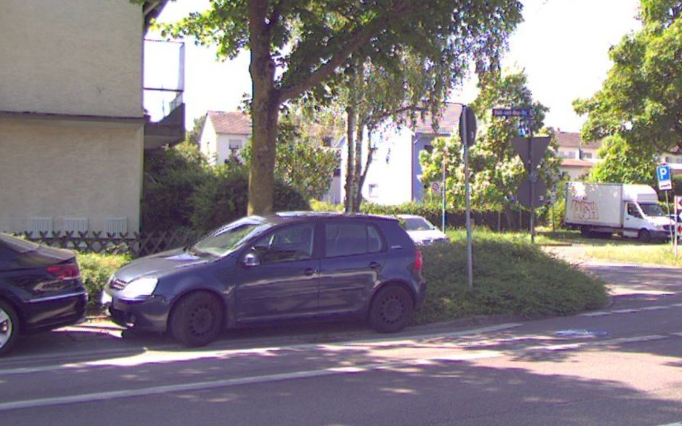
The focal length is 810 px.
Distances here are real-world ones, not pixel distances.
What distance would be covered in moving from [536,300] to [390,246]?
2910 mm

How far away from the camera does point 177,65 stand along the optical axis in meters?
20.0

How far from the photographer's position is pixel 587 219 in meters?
46.9

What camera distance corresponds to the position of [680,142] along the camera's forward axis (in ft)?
99.4

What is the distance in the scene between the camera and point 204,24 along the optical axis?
1575cm

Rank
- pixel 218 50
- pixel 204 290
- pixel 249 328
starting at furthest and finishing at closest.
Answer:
pixel 218 50, pixel 249 328, pixel 204 290

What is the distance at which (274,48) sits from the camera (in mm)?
13884

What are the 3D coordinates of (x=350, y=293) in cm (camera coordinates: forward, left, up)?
(1031, -12, -98)

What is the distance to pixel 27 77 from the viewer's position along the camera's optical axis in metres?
17.8

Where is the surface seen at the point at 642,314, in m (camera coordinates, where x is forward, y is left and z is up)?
(11.28, -4.24, -1.37)

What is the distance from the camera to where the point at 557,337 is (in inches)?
365

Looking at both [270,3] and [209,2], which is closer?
[270,3]

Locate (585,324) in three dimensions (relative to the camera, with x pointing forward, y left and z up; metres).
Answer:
(10.43, -3.17, -1.38)

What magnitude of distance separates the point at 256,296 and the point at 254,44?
4.93 meters

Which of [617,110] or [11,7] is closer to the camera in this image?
[11,7]

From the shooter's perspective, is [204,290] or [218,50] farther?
[218,50]

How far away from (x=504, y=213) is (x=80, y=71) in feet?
109

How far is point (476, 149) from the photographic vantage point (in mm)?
43754

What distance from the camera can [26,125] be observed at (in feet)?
58.3

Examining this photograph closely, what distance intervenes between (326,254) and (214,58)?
24.7 ft

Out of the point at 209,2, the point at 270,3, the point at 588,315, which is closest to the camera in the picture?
the point at 588,315

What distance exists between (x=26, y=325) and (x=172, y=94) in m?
11.8

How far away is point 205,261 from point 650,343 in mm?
5006
